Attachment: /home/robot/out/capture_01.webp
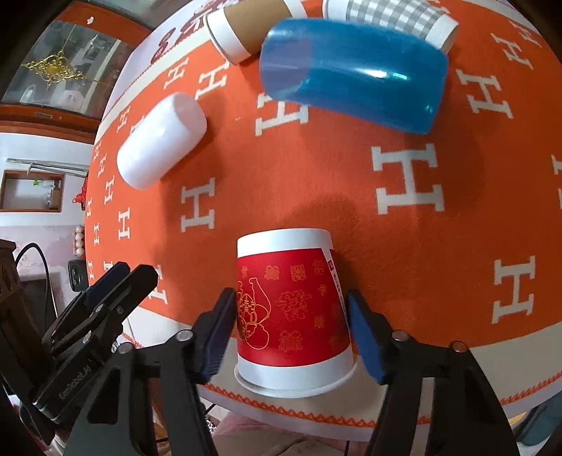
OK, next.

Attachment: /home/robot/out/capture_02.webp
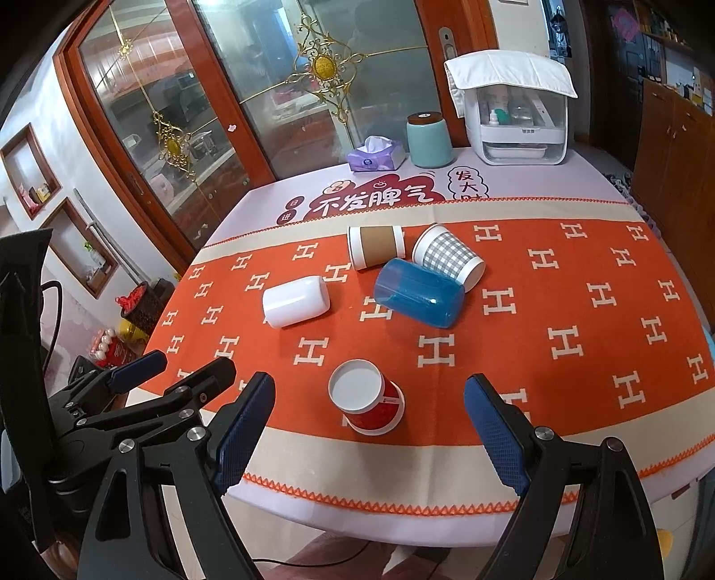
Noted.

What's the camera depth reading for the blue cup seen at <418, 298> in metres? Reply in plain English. Estimated at 0.333 metres.
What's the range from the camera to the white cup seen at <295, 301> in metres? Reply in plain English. 0.390 metres, roughly.
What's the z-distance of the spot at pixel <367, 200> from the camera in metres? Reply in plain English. About 0.605 metres.
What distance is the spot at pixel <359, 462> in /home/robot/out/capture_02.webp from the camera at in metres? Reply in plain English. Close to 0.276 metres.
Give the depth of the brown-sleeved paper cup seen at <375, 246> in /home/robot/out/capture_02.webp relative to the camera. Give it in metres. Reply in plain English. 0.416 metres, roughly.
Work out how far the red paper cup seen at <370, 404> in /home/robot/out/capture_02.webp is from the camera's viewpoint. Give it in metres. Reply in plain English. Roughly 0.241 metres.
